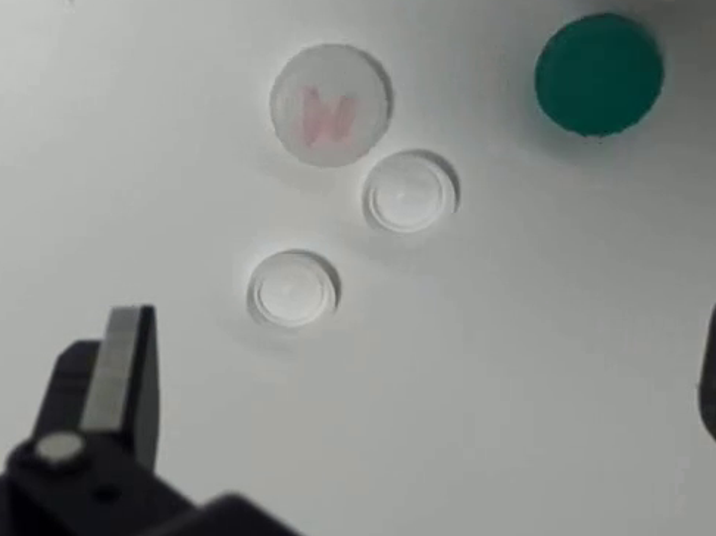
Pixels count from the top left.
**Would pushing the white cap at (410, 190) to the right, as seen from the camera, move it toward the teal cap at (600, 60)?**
yes

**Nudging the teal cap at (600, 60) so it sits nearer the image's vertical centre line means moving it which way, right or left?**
left

